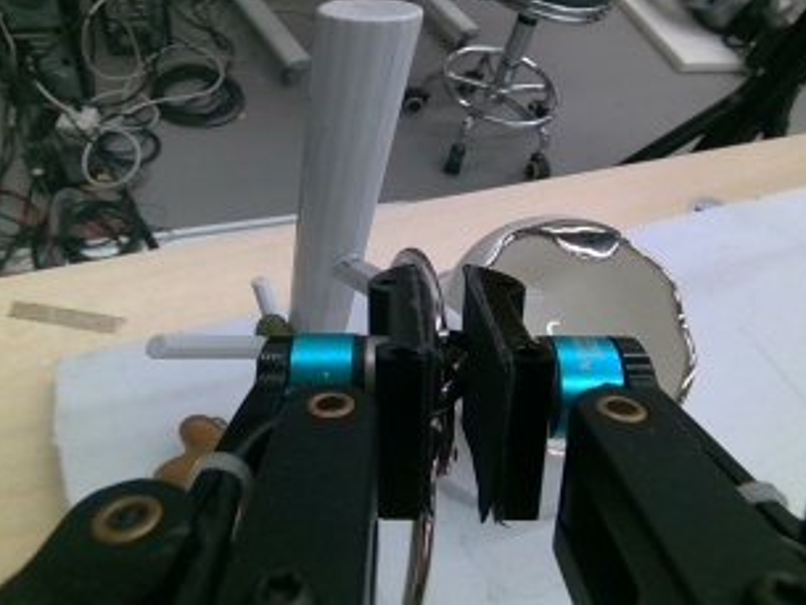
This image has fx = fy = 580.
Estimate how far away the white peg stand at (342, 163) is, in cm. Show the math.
Actual size ≈ 1.9 cm
Edges: (305, 156), (385, 172)
Size in the image = √((385 − 305)² + (172 − 156)²) = 82 px
Distance = focal length × actual size / size in the image = 580 × 1.9 / 82 = 13.4 cm
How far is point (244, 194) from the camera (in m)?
1.27
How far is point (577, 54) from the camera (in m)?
1.89
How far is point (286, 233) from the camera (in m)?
0.43
